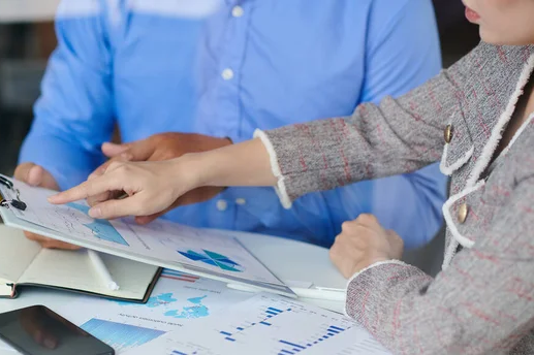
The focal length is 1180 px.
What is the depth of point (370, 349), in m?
1.144
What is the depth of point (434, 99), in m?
1.358
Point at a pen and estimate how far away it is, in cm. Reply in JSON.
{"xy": [102, 270], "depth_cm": 128.9}
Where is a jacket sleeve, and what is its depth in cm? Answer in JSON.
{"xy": [367, 137], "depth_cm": 140.2}
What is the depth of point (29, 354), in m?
1.110
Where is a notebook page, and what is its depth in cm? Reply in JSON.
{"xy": [87, 273], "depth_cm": 129.7}
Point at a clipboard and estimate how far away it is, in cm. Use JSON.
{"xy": [139, 254], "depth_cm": 121.4}
